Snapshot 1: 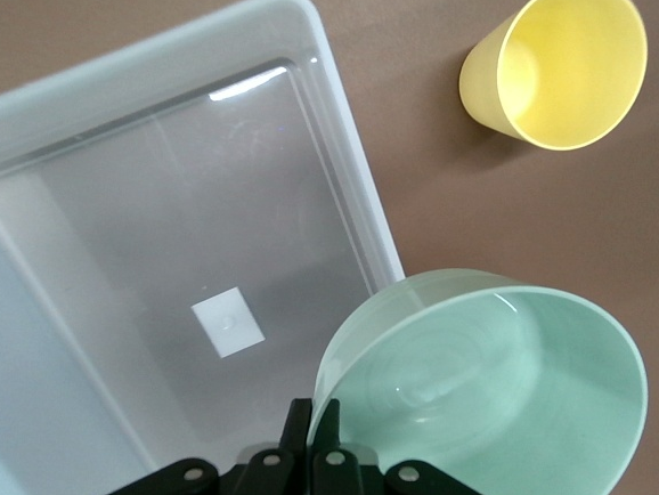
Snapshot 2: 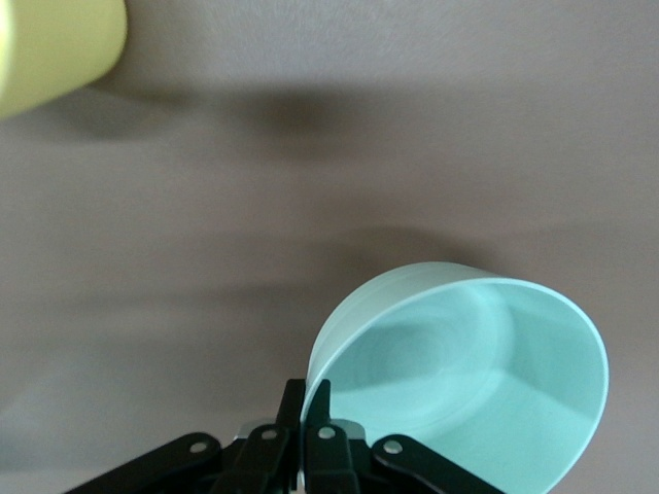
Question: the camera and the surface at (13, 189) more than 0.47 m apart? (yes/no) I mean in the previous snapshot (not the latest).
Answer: No.

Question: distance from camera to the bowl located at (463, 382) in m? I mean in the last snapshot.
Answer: The range from the camera to the bowl located at (463, 382) is 0.188 m.

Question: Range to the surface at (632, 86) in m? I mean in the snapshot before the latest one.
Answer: The camera sees the surface at (632, 86) at a depth of 0.217 m.

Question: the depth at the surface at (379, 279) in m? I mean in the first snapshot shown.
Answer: The z-distance from the camera to the surface at (379, 279) is 0.312 m.

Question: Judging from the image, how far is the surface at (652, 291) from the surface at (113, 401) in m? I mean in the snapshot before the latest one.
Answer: A string stretched from the surface at (652, 291) to the surface at (113, 401) would measure 0.426 m.

